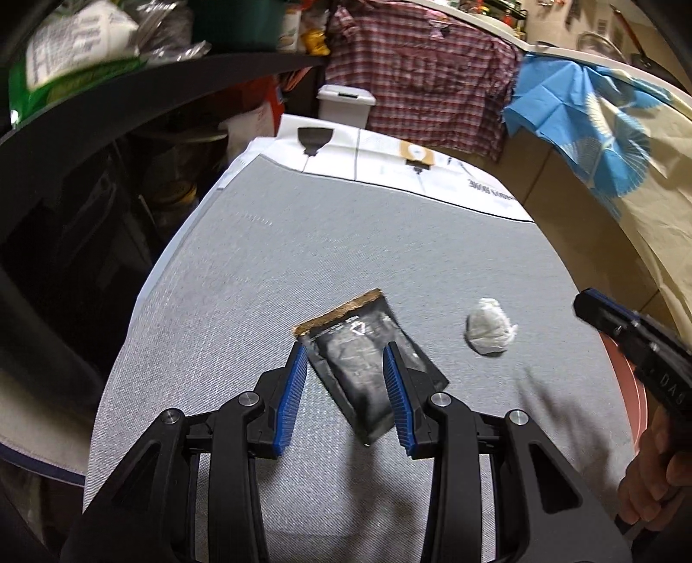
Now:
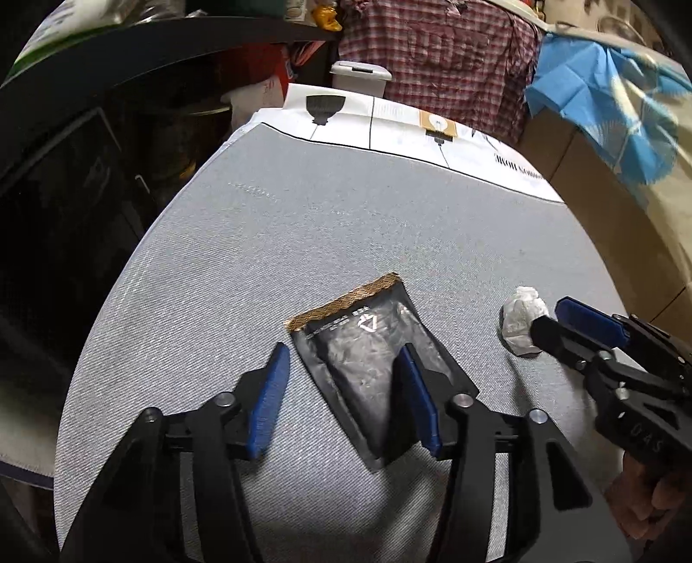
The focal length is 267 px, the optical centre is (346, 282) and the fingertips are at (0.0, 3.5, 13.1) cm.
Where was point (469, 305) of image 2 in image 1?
[439, 315]
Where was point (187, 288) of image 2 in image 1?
[209, 302]
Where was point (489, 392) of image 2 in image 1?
[458, 383]
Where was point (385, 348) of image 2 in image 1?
[372, 347]
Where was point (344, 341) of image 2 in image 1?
[340, 342]
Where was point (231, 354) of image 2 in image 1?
[250, 356]
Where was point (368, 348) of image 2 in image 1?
[359, 347]
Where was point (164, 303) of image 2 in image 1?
[191, 315]
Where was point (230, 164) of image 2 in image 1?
[235, 195]
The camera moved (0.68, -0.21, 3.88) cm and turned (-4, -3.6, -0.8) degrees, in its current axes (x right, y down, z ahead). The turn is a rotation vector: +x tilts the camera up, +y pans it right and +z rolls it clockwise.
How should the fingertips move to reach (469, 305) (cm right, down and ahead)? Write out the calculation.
In image 1: (439, 315)
Lens distortion: too large to triangulate
Depth ≈ 15.9 cm
Right of the camera ≈ 7.9 cm
Down from the camera ≈ 1.5 cm
From the fingertips = (right, down, depth) - fingertips = (7.9, 1.5, 15.9) - (0.0, 3.5, 13.1) = (7.9, -2.0, 2.8) cm
Between the fingers? no
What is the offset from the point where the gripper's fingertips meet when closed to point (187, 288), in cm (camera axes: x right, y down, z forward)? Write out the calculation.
In image 1: (209, 302)
Lens distortion: too large to triangulate
Depth ≈ 13.3 cm
Right of the camera ≈ -9.1 cm
Down from the camera ≈ 0.3 cm
From the fingertips = (right, down, depth) - fingertips = (-9.1, 0.3, 13.3) - (0.0, 3.5, 13.1) = (-9.1, -3.2, 0.2) cm
Between the fingers? no
